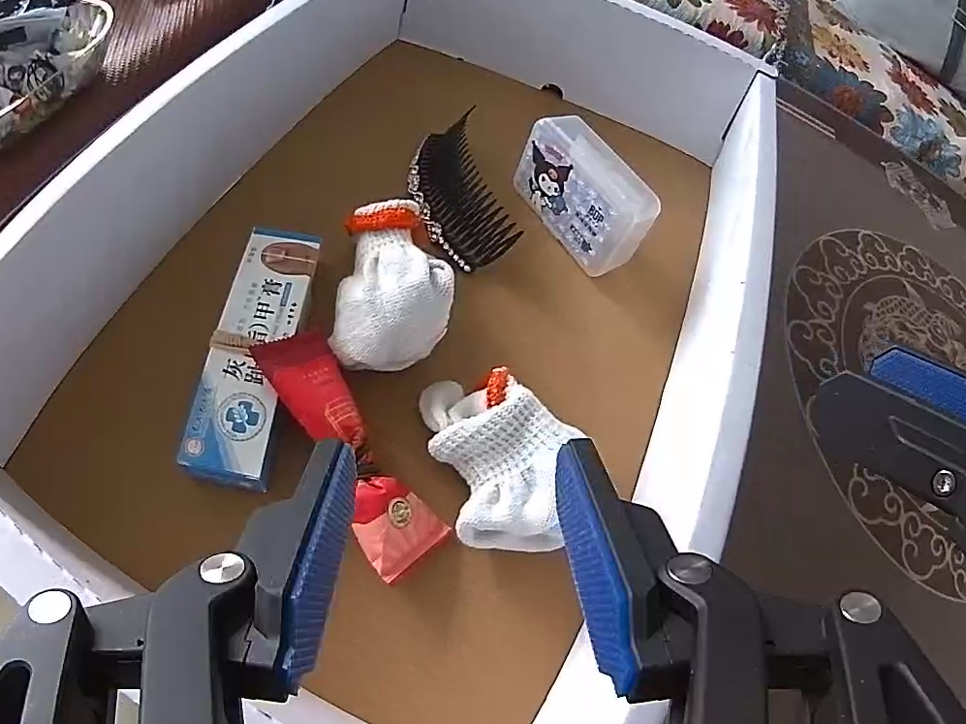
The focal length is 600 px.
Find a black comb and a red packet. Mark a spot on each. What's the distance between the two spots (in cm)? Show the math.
Black comb: pixel (465, 219), depth ≈ 35.6 cm
Red packet: pixel (395, 529), depth ≈ 24.4 cm
Difference across the image ≈ 15.1 cm
Depth difference = 35.6 - 24.4 = 11.2 cm
Straight-line distance = √(difference across the image² + depth difference²) = √(15.1² + 11.2²) = 18.8 cm
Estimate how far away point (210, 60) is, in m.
0.294
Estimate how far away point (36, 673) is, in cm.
5.1
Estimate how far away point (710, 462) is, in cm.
19.5
